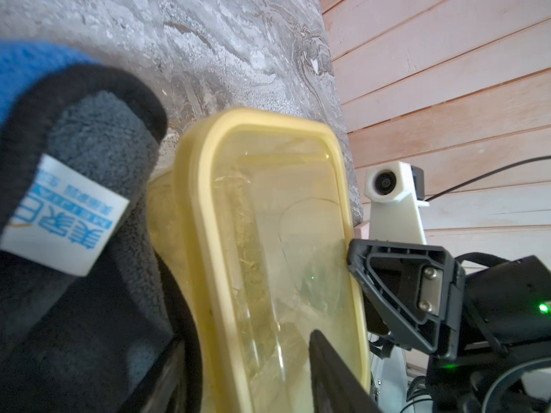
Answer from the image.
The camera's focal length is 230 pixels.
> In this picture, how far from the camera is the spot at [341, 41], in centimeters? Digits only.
39.6
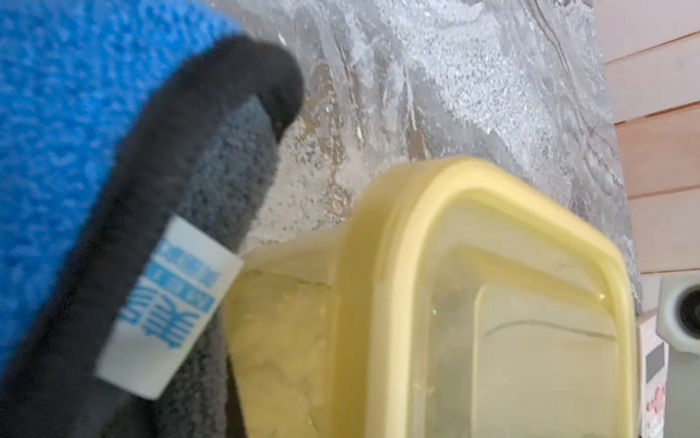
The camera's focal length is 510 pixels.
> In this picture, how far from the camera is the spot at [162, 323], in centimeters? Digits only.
7.0
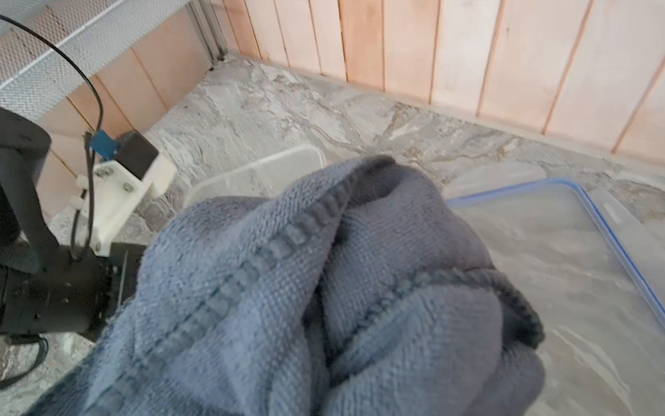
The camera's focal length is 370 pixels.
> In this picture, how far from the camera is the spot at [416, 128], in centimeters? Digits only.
48.8
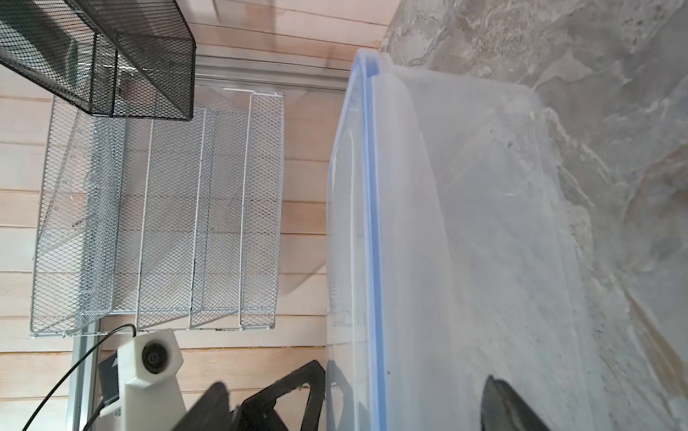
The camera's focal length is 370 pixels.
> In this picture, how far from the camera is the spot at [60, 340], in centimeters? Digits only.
61.7
